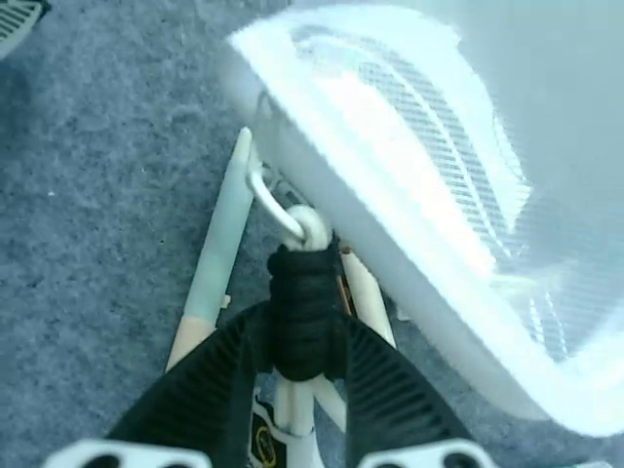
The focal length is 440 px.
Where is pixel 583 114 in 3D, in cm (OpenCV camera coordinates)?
(10.3, -4.7, 17.4)

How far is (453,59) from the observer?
0.559 ft

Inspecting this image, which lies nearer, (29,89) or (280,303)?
(280,303)

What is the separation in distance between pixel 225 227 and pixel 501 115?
11.4cm

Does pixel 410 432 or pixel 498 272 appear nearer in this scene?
pixel 410 432

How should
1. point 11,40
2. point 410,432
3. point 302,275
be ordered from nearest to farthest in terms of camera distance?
point 410,432 → point 302,275 → point 11,40

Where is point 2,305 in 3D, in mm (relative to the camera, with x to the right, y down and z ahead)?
(-115, 26, 158)

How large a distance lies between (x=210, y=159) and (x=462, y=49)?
107 millimetres

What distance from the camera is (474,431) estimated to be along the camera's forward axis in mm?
163

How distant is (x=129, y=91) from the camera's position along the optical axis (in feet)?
0.542

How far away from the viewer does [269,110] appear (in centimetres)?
10.3

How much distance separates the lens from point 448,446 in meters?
0.077

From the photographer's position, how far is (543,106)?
6.82 inches

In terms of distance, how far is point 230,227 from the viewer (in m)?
0.157

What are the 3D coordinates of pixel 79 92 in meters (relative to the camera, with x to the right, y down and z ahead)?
(-0.091, -0.053, 0.164)

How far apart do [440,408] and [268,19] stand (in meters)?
0.150

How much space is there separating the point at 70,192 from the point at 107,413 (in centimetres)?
8.1

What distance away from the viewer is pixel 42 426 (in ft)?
0.510

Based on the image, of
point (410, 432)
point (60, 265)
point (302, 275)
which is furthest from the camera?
point (60, 265)

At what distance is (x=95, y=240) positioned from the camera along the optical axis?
0.161 meters

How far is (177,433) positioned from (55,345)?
10.4 centimetres

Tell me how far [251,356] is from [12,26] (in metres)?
0.126
